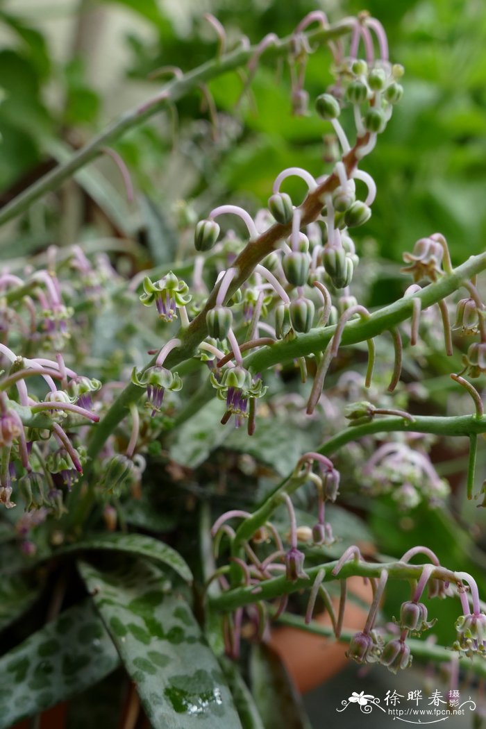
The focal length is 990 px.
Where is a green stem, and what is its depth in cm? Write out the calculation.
Position in the image: (245, 271)
Edge pixels: (73, 493), (367, 134)
Apparent size = sqrt((367 - 73)**2 + (493 - 134)**2) = 464 px
Real size ~ 4.9 cm
Depth = focal length * real size / apparent size = 990 * 4.9 / 464 = 10.5 cm
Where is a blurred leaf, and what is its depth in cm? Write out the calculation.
Position in the image: (134, 548)
Edge pixels: (62, 547), (187, 564)
Apparent size = sqrt((187 - 62)**2 + (564 - 547)**2) = 126 px
Real size ~ 1.6 cm
Depth = focal length * real size / apparent size = 990 * 1.6 / 126 = 12.6 cm
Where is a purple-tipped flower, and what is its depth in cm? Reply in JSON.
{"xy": [237, 391], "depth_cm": 10.3}
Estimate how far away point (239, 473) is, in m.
0.160
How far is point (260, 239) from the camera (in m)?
0.102
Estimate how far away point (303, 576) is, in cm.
11.4
